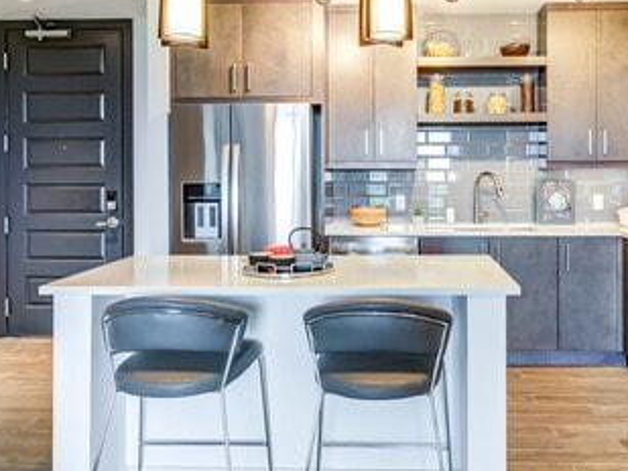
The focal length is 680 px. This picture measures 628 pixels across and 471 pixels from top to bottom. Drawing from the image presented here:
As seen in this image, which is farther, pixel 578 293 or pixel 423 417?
pixel 578 293

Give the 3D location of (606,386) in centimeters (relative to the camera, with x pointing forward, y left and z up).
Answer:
(399, -175, -90)

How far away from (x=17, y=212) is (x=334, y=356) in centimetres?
395

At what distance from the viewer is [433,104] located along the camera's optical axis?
15.4 ft

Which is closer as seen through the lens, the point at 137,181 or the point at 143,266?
the point at 143,266

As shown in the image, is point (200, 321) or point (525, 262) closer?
point (200, 321)

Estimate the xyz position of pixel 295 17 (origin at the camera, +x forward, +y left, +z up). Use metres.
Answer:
(4.40, 0.11, 1.45)

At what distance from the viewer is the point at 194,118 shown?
14.4ft

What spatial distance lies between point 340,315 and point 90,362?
0.95 m

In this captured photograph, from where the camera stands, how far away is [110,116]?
528 cm

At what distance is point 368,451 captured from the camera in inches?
109

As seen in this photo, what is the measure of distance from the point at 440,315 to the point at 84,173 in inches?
154

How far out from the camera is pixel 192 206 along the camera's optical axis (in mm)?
4409

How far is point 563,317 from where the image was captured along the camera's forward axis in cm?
434

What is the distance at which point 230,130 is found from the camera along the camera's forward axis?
4338 mm

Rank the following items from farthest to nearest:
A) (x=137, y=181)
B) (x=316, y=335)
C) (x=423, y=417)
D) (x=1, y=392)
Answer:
(x=137, y=181)
(x=1, y=392)
(x=423, y=417)
(x=316, y=335)

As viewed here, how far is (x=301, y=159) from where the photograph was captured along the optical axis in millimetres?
4287

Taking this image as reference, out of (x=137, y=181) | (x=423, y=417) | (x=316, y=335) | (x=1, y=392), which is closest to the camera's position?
(x=316, y=335)

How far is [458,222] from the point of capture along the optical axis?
4.91 metres

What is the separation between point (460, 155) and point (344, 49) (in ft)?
3.86

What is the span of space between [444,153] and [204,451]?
9.48 feet

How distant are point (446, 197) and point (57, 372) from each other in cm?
313

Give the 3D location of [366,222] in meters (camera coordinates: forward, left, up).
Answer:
(4.66, -0.37, 0.10)
